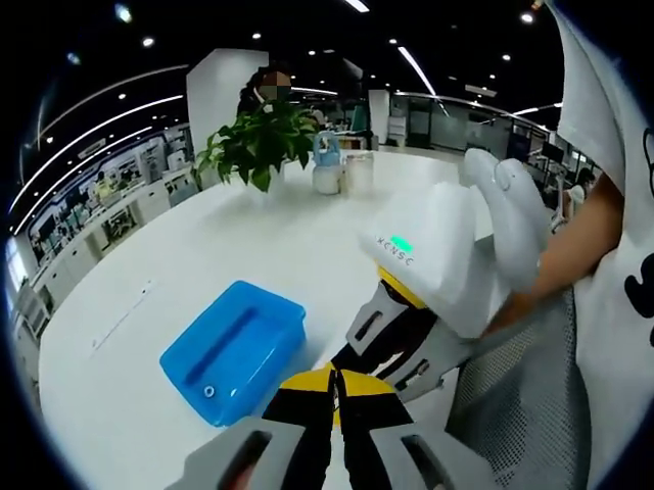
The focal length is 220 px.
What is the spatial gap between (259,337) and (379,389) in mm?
227

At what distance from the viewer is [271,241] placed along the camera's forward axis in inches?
18.13

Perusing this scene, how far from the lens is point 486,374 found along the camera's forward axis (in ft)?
0.61

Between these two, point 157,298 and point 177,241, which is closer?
point 157,298

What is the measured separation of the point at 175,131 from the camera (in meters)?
2.81

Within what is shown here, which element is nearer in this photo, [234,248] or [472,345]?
[472,345]

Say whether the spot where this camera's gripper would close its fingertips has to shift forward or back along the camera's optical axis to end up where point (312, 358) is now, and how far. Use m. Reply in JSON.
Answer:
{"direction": "forward", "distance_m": 0.128}

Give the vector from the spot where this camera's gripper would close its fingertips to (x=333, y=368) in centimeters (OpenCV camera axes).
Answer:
(-0.7, 2.1, 3.4)

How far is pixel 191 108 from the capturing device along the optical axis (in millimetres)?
1867

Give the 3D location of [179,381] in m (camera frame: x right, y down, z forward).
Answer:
(-0.183, 0.137, 0.169)

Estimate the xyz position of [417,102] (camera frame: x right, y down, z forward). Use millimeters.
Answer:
(1988, -4013, 4053)

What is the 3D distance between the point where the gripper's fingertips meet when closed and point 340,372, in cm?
1.0

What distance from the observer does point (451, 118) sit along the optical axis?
3.98m

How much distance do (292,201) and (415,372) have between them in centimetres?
61.4

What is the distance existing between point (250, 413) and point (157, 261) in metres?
0.48

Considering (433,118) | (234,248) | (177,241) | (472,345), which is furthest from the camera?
(433,118)

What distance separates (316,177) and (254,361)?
1.860 feet

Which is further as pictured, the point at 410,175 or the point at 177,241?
the point at 410,175

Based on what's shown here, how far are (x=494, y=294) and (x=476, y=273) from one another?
0.02 metres

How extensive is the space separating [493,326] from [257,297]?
268 millimetres

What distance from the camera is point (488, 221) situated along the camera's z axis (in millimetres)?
65

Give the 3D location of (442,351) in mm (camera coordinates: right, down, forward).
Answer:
(61, 52, 108)

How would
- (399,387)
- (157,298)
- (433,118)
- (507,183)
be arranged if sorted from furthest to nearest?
(433,118)
(157,298)
(399,387)
(507,183)

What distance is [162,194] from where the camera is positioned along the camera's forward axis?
1.73 meters

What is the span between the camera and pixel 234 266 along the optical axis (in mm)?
394

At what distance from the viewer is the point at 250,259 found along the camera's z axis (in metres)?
0.41

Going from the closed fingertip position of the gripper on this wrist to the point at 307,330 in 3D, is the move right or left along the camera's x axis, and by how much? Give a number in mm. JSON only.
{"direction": "left", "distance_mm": 45}
